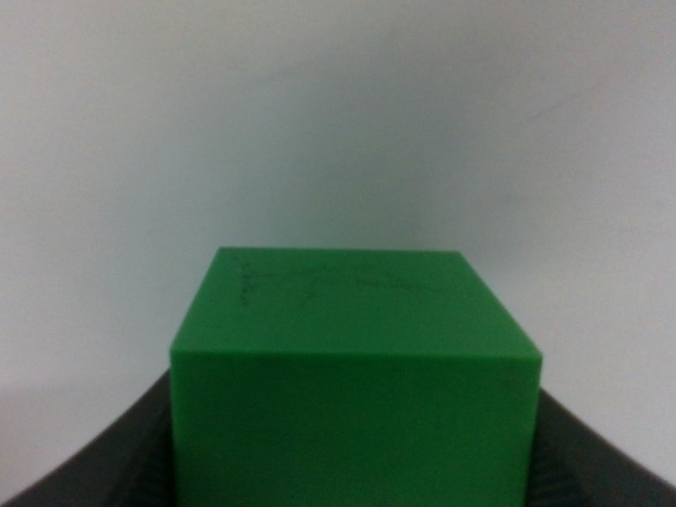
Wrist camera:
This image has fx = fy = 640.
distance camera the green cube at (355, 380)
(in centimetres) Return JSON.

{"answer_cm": 9.0}

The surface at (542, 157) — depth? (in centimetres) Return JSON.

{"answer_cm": 16.9}

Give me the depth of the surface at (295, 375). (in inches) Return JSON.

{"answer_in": 3.5}

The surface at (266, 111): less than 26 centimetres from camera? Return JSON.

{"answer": true}

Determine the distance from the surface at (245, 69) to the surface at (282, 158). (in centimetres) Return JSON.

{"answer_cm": 2.4}

